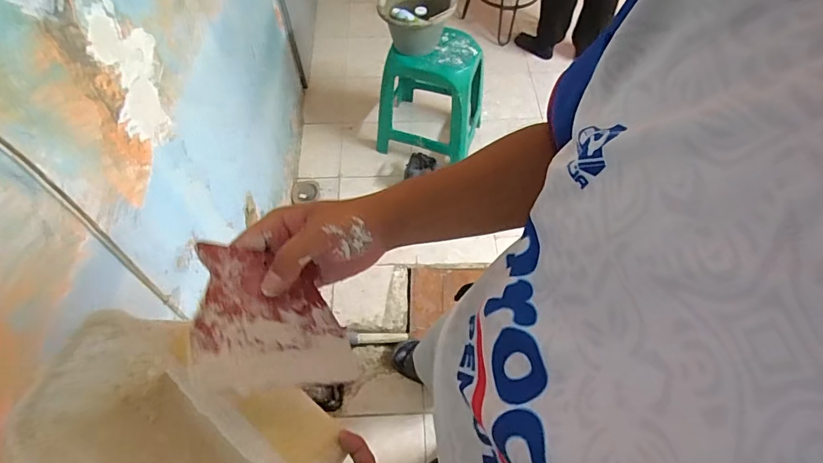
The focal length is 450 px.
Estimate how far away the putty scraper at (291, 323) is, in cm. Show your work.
Endpoints: (192, 357), (357, 358)
True size ≈ 11.8 cm
Size in the image = √((357 − 192)² + (358 − 357)²) = 165 px
Distance from the camera = focal length × true size ÷ size in the image = 450 × 11.8 ÷ 165 = 32.2 cm
